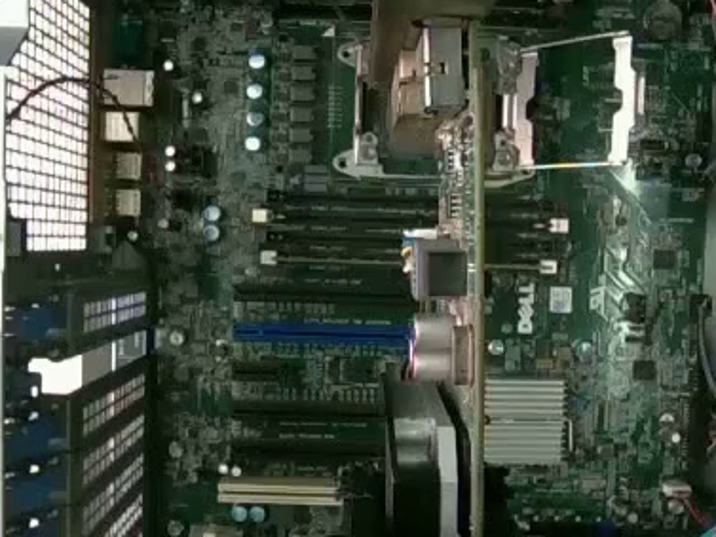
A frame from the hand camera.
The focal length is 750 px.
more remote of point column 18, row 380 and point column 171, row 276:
Point column 171, row 276.
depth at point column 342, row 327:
15.2 inches.
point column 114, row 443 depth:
13.2 inches.
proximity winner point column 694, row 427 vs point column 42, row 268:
Point column 42, row 268.
